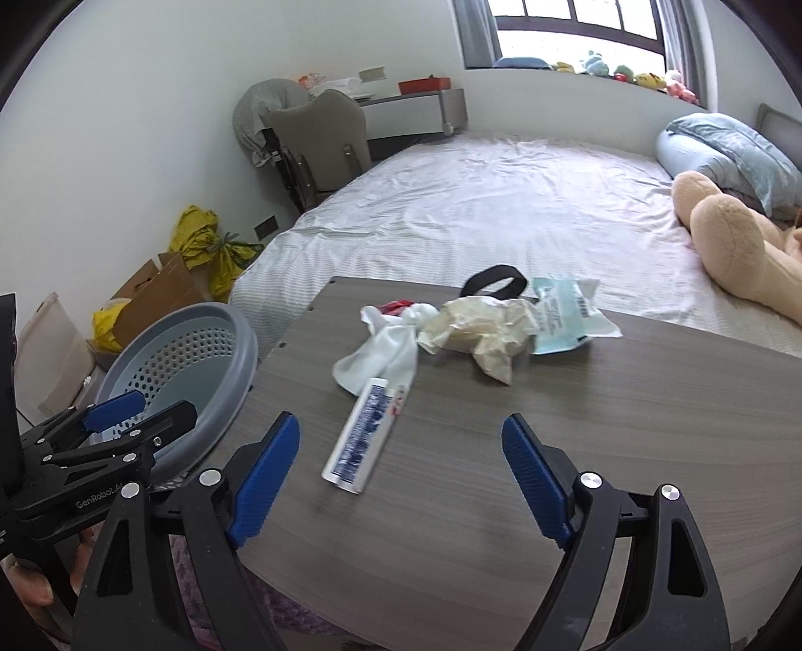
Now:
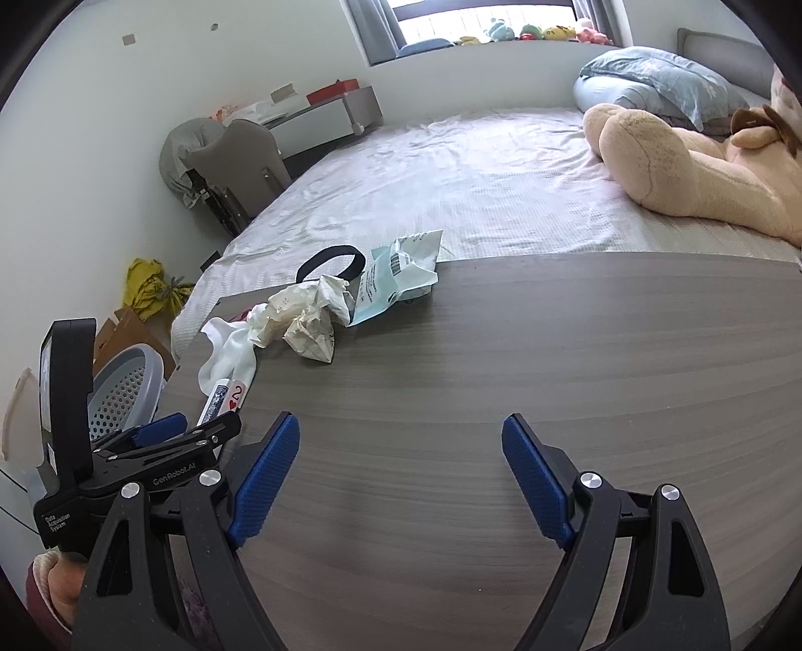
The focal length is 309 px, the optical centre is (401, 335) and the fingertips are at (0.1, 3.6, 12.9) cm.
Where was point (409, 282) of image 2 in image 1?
[595, 328]
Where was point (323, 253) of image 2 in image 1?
[493, 271]
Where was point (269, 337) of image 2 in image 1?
[443, 344]
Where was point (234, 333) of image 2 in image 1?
[389, 328]
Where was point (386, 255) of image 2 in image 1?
[568, 293]
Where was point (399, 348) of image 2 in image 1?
[572, 384]
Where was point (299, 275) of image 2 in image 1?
[469, 284]
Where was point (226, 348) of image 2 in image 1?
[380, 344]
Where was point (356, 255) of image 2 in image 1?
[516, 278]
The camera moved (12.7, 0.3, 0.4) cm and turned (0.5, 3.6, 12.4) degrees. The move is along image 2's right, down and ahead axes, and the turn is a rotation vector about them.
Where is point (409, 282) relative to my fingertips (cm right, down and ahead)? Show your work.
Same point in image 1: (595, 328)
Lens distortion: too large to triangulate
Estimated depth ≈ 21.2 cm
Right of the camera = (x − centre x) × depth / focal length = (409 − 401) × 21.2 / 309 = 0.5 cm
Down from the camera = (y − centre y) × depth / focal length = (282 − 335) × 21.2 / 309 = -3.6 cm
From the fingertips = (right, down, depth) − fingertips = (0.5, -3.6, 21.2) − (0.1, 3.6, 12.9) = (0.4, -7.2, 8.3) cm
Would closing now pinch that exact spot? no
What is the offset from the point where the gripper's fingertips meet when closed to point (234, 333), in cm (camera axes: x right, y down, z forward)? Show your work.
Same point in image 1: (389, 328)
Lens distortion: too large to triangulate
Estimated depth ≈ 25.3 cm
Right of the camera ≈ -15.2 cm
Down from the camera ≈ -0.2 cm
From the fingertips = (right, down, depth) − fingertips = (-15.2, -0.2, 25.3) − (0.1, 3.6, 12.9) = (-15.3, -3.8, 12.4) cm
Would closing now pinch that exact spot? no
